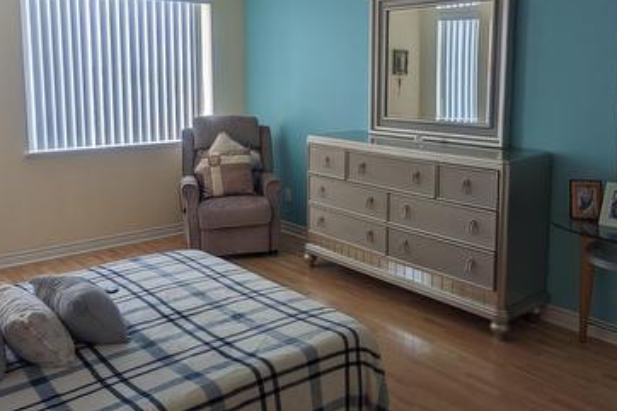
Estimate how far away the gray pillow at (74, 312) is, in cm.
189.6
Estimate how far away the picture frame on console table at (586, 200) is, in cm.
298.8
